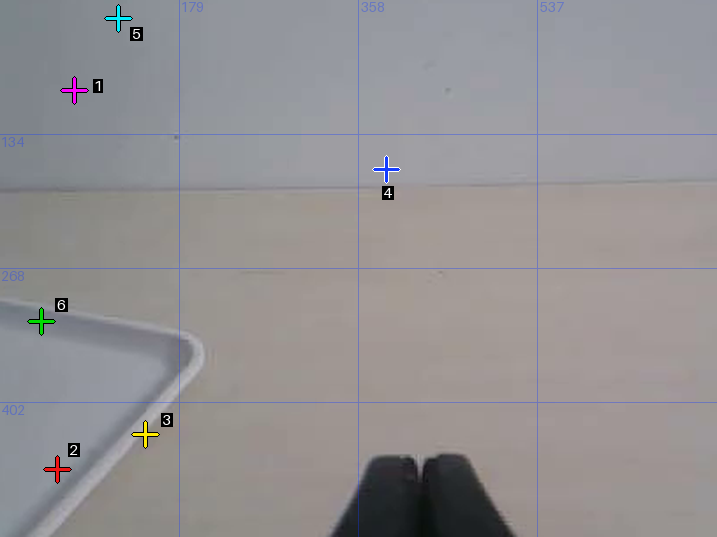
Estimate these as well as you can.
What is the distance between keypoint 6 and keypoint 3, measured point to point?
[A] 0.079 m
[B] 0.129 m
[B]
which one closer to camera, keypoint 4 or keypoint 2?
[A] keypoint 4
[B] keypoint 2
[B]
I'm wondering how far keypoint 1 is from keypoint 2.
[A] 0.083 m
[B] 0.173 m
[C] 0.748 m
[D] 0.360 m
[D]
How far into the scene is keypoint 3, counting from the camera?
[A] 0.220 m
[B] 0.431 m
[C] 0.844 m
[B]
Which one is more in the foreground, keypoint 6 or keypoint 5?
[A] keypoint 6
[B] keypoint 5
[A]
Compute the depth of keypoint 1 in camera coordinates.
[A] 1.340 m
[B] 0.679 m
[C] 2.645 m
[B]
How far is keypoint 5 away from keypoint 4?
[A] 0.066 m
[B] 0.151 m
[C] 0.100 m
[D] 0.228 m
[D]
